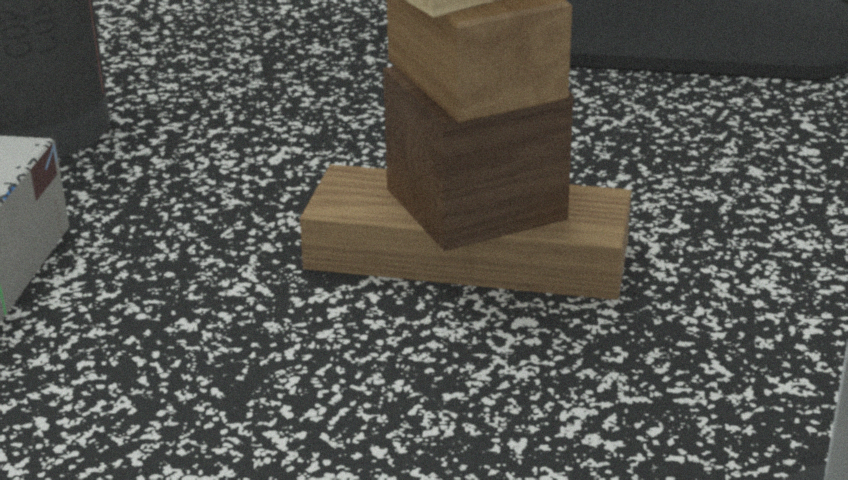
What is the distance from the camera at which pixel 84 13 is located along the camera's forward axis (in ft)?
1.89

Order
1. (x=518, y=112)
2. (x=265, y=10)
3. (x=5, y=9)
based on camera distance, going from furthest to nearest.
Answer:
(x=265, y=10)
(x=5, y=9)
(x=518, y=112)

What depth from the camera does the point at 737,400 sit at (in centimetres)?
43.9

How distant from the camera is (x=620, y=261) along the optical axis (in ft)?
1.57

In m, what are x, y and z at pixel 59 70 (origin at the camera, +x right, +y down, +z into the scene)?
(-0.148, -0.069, 0.571)

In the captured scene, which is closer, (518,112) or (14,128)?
(518,112)

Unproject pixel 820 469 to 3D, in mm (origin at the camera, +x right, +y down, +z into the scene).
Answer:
(101, 59, 358)

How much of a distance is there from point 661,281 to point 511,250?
0.185 ft

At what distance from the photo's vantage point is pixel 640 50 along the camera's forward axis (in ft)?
2.13

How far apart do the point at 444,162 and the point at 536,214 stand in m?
0.04

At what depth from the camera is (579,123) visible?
1.992 ft

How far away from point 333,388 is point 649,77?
0.27 metres

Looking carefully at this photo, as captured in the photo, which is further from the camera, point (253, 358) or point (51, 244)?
point (51, 244)

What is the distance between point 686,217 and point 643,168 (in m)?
0.04

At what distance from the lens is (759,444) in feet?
1.38

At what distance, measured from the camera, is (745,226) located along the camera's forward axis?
1.740ft

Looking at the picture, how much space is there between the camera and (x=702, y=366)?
0.46m

